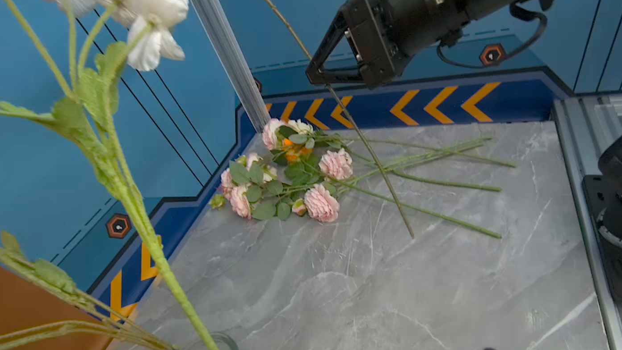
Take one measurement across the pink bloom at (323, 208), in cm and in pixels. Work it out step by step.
Physical size ≈ 7.1 cm
Edge pixels: (307, 191), (334, 220)
Size in the image = √((334 − 307)² + (220 − 191)²) = 40 px
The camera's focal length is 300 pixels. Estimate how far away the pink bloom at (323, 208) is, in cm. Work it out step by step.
Depth = focal length × physical size / size in the image = 300 × 7.1 / 40 = 53.2 cm
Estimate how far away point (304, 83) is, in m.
0.787
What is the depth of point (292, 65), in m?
0.765
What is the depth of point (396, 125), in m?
0.789
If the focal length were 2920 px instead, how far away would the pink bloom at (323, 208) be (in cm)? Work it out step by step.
Depth = focal length × physical size / size in the image = 2920 × 7.1 / 40 = 518.3 cm
